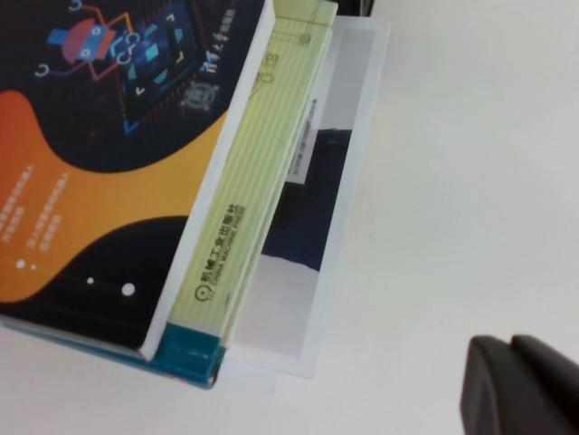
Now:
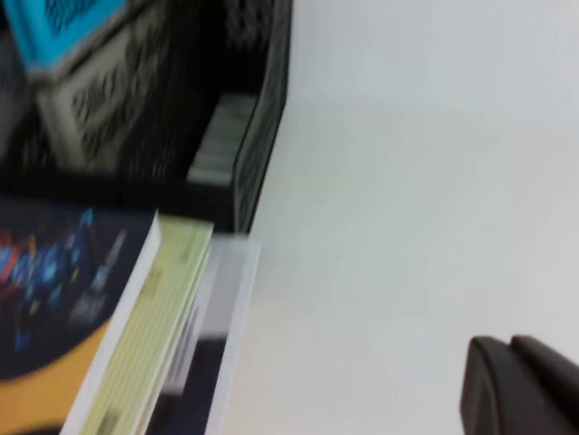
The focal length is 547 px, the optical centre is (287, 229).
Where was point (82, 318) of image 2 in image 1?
[196, 105]
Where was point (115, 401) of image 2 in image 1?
[235, 199]
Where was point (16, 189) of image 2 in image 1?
out of view
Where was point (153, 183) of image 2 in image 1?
out of view
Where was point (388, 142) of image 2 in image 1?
out of view
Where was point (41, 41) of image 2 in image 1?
out of view
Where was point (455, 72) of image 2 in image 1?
out of view
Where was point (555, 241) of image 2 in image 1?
out of view
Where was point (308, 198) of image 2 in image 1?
out of view
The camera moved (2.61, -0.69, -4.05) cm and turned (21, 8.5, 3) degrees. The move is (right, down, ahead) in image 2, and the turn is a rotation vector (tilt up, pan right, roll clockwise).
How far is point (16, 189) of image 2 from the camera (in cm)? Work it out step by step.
Match in image 1: out of view, so can't triangulate
Depth by eye ≈ 39.6 cm
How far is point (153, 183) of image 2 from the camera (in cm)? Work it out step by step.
Match in image 1: out of view, so can't triangulate
Depth by eye ≈ 38.4 cm
